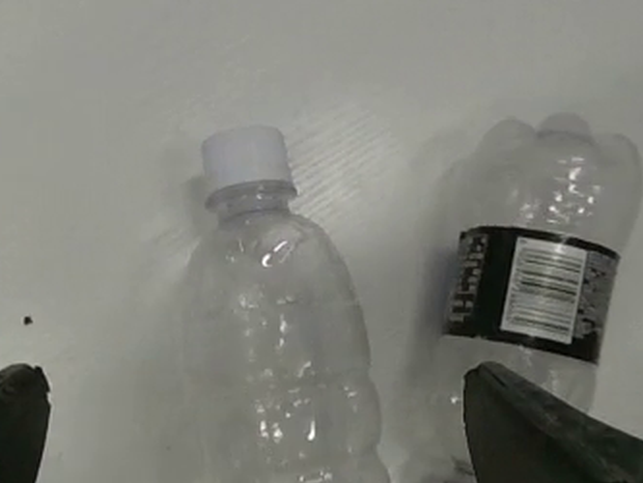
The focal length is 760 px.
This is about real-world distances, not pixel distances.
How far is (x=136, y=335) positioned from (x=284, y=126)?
4.14 inches

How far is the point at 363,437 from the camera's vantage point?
0.865 ft

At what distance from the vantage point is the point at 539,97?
0.346 metres

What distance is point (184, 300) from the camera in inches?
11.57

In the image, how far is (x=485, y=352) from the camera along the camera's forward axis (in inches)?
10.56

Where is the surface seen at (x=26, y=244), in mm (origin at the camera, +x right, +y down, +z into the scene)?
(-114, 1, 287)

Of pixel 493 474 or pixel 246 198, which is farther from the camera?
pixel 246 198

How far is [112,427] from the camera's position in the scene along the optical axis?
28.0 centimetres

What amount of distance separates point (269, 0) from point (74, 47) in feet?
0.276

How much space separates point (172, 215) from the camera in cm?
30.1

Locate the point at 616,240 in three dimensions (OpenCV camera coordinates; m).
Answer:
(0.109, 0.000, 0.285)

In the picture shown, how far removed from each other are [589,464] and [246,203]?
0.198 meters

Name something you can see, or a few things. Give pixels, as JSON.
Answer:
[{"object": "clear bottle", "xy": [290, 456]}]

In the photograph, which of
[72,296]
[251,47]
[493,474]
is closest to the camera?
[493,474]

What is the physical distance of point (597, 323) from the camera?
10.72 inches

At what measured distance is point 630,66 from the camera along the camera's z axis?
0.359 metres

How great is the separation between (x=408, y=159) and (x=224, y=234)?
0.093 meters

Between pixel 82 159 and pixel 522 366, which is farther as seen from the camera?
pixel 82 159
